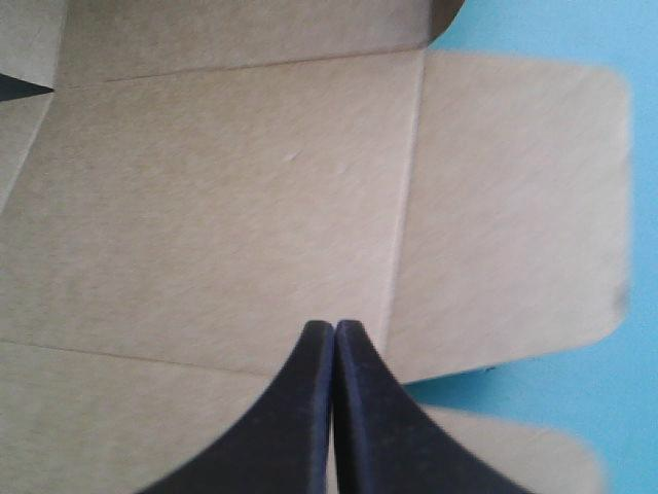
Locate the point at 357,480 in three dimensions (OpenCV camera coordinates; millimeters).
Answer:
(4, 32, 63)

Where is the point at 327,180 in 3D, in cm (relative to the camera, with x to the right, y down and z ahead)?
(0.0, -2.7, 32.0)

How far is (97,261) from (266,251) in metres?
0.112

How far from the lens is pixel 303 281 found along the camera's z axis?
295mm

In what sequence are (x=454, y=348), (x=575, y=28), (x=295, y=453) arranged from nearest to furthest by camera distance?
(x=295, y=453)
(x=454, y=348)
(x=575, y=28)

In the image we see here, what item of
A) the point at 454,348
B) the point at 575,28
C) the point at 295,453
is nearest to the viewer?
the point at 295,453

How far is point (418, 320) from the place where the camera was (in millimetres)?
278

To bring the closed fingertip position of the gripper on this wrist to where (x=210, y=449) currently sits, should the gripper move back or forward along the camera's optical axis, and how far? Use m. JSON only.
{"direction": "back", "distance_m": 0.053}

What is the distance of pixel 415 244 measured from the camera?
29.6 centimetres

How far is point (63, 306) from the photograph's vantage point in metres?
0.315

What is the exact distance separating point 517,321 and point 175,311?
0.643 ft

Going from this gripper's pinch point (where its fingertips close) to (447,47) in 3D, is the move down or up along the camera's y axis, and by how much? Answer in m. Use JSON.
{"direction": "up", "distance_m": 0.172}

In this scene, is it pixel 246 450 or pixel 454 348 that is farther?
pixel 454 348

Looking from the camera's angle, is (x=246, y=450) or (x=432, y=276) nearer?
(x=246, y=450)

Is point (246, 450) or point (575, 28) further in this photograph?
point (575, 28)

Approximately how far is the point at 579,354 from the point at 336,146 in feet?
0.623

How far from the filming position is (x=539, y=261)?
0.937 feet

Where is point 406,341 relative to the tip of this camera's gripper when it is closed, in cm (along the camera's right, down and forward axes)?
(4.1, 3.1, 15.2)

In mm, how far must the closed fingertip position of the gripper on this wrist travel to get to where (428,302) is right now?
168

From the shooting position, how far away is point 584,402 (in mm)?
282

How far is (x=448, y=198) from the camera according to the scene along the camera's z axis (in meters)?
0.306

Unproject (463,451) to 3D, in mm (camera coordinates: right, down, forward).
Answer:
(19, 31, 70)

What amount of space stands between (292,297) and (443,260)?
3.51 inches

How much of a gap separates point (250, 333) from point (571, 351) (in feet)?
0.607

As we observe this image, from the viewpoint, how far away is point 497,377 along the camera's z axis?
29.0 centimetres

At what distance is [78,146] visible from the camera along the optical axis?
0.367 metres

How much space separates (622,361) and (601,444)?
0.049 m
